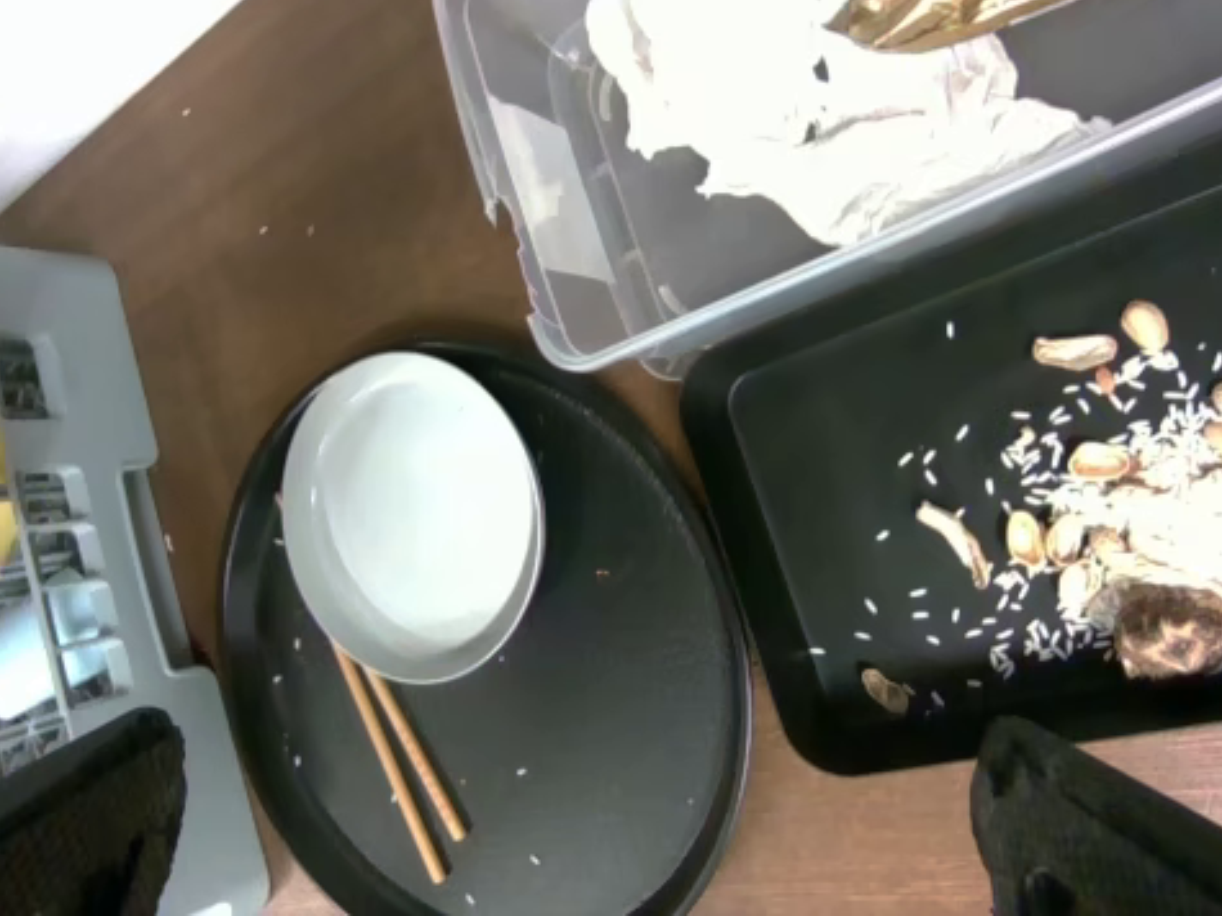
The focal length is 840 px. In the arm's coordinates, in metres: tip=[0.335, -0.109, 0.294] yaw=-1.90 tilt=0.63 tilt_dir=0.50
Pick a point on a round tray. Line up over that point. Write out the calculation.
Round tray: at (585, 737)
Going straight down, the gripper lands at: (903, 521)
Offset right in the picture ~ -0.155 m
Offset up in the picture ~ -0.124 m
Picture right, in the arm's axes = (cos(yaw), sin(yaw)) = (cos(-1.90), sin(-1.90)) = (-0.323, -0.946)
Picture up, in the arm's axes = (-sin(yaw), cos(yaw)) = (0.946, -0.323)
Move = offset right * picture right + offset up * picture up = -0.155 * (-0.323, -0.946) + (-0.124) * (0.946, -0.323) = (-0.067, 0.187) m
Target = tip + move = (0.335, -0.109) + (-0.067, 0.187) = (0.268, 0.078) m
Length of the move = sqrt((-0.067)**2 + 0.187**2) = 0.199 m
Already lined up (within 0.02 m)? 0.199 >= 0.02, so no
